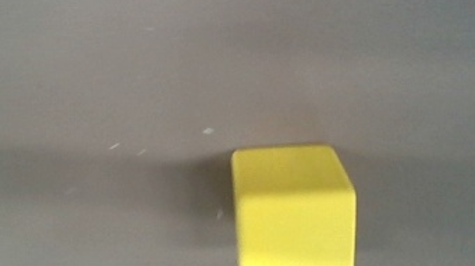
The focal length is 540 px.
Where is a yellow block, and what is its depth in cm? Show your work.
Location: (294, 191)
Edge pixels: (236, 223), (355, 215)
Size in the image = sqrt((355 - 236)^2 + (223 - 215)^2) = 119 px
Physical size ≈ 4.5 cm
Distance from the camera = focal length * physical size / size in the image = 540 * 4.5 / 119 = 20.4 cm
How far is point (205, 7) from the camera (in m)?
0.237
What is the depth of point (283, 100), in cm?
25.0
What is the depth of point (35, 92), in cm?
25.4
